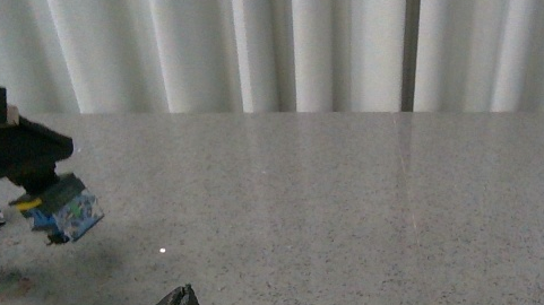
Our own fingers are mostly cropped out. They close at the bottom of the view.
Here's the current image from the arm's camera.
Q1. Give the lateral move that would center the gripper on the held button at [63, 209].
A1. Looks like 0.187 meters left.

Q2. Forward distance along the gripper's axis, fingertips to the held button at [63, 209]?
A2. Looks like 0.179 meters.

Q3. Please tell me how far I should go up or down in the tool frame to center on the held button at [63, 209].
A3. The gripper should go 0.088 meters down.

